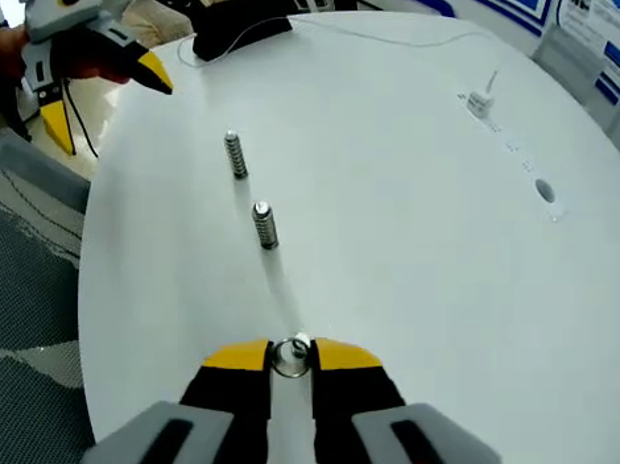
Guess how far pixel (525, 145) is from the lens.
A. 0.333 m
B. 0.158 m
A
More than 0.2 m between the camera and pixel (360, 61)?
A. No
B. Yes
B
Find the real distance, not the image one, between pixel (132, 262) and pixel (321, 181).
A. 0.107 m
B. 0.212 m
B
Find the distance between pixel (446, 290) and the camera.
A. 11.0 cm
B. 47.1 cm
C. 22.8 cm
C
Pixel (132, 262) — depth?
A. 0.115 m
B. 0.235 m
B
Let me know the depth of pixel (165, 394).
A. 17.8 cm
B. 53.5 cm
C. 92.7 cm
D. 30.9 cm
A
